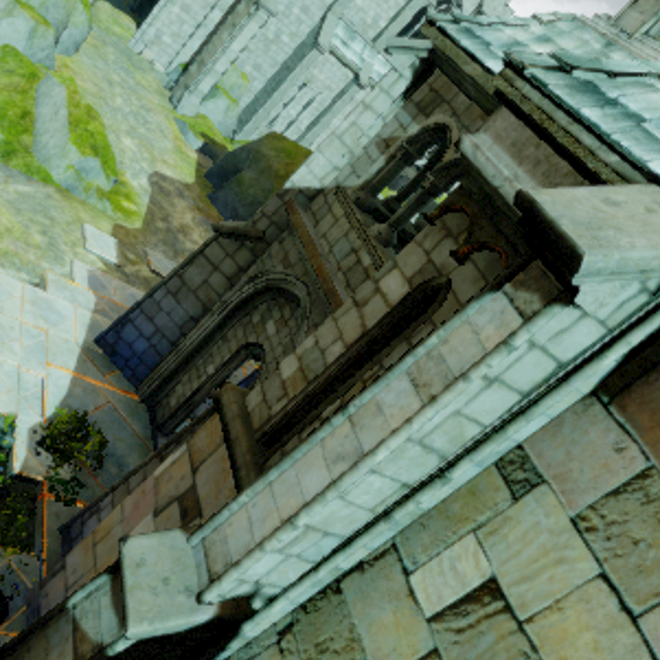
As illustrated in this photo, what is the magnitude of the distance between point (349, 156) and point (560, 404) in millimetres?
7374

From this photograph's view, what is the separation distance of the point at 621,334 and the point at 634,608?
5.25 ft

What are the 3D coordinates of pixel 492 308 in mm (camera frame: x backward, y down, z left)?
(-4836, -164, -1045)

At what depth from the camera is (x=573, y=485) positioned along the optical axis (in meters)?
4.86

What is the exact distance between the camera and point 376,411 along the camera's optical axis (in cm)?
519

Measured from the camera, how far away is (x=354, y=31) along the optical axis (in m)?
34.9

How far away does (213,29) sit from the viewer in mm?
31179

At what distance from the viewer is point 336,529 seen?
5451 millimetres

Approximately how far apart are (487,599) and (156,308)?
30.8ft

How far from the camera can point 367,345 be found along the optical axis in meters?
6.66

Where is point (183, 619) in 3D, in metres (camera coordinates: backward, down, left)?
(-5.56, 2.24, 1.18)

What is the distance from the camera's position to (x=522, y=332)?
4.58 m

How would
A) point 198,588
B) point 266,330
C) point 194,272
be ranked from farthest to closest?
1. point 194,272
2. point 266,330
3. point 198,588

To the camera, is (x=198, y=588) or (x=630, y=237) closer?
(x=630, y=237)

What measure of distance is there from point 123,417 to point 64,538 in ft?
10.3

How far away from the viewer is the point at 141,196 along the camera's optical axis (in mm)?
20779

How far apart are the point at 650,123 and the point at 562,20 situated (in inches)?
231

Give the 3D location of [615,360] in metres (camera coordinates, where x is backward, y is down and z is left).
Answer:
(-4.84, 0.18, -1.80)

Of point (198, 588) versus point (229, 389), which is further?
point (229, 389)

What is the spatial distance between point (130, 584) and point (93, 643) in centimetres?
68

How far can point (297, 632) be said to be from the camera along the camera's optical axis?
591 cm

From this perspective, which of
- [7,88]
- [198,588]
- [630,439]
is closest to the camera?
[630,439]

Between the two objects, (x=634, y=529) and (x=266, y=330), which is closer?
(x=634, y=529)
